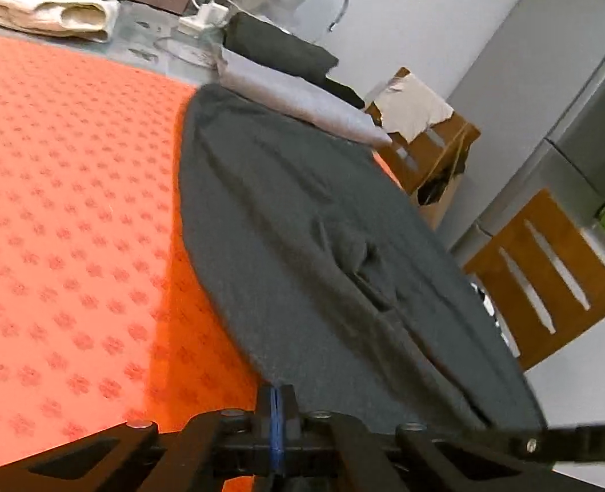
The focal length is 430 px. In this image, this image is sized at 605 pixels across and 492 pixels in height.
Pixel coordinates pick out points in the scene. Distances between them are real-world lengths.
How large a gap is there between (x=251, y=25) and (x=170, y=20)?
26.7 centimetres

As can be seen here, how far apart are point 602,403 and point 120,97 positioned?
5.789ft

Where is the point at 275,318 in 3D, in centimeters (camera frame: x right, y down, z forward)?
(-1.9, 5.0, 29.6)

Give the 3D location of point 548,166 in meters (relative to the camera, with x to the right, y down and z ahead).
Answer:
(0.779, -0.268, 1.187)

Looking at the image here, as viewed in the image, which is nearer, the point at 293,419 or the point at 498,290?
the point at 293,419

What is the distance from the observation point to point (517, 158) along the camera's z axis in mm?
1247

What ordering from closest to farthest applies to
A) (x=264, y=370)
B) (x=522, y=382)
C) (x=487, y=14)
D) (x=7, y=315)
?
(x=7, y=315) < (x=264, y=370) < (x=522, y=382) < (x=487, y=14)

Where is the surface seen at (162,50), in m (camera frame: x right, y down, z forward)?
(-0.230, -0.338, 0.651)

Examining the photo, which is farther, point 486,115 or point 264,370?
point 486,115

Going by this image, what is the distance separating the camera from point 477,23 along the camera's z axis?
1.346m

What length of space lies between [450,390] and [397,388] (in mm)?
59

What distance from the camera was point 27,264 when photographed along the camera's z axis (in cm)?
23.0

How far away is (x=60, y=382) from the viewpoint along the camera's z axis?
0.188 m

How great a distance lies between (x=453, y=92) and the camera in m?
1.530

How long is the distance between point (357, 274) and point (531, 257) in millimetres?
889

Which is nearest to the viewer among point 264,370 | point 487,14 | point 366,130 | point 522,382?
point 264,370

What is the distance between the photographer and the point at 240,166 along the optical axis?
445 millimetres

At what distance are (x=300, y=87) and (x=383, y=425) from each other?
22.97 inches

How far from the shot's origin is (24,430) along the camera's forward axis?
0.159 meters

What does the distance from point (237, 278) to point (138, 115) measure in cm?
25.4

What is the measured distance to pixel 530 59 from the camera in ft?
4.038

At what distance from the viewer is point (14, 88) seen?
1.188 feet

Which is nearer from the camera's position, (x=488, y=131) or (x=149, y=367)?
(x=149, y=367)
